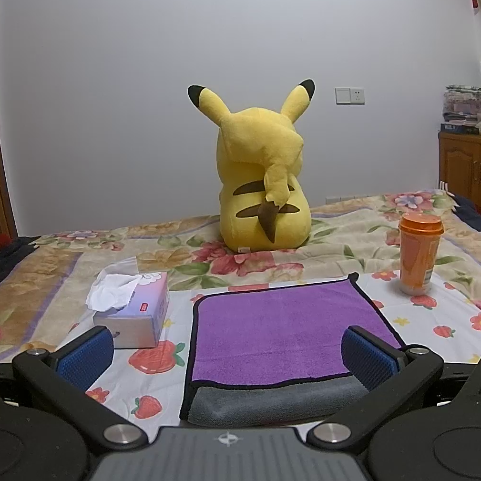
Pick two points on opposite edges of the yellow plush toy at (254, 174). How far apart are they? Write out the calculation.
Physical span ≈ 35.2 cm
Edges: (252, 108), (258, 250)
Span in the image = √((258 - 252)² + (250 - 108)²) = 142 px
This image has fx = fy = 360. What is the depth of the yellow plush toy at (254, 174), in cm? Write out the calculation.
Depth = focal length · physical span / span in the image = 360 · 35.2 / 142 = 89.2 cm
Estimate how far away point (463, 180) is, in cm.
163.5
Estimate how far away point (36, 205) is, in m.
1.807
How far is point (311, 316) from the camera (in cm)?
53.5
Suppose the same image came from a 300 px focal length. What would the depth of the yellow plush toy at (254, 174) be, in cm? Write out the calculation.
Depth = focal length · physical span / span in the image = 300 · 35.2 / 142 = 74.4 cm
